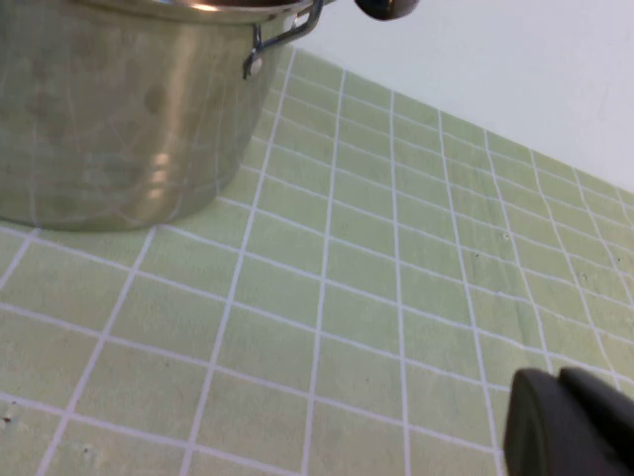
Could you estimate how far pixel x=477, y=439 is from the camera? Tell me briefly. -> About 12.0 inches.
Could you estimate how far pixel x=28, y=320 is from the camera? Tell me briefly. -> About 10.0 inches.
Could you estimate how far pixel x=20, y=431 is from the camera? Tell me briefly. -> About 8.8 inches.
Could you estimate how far pixel x=534, y=310 is from the camera? Tell me briefly. -> About 15.7 inches.
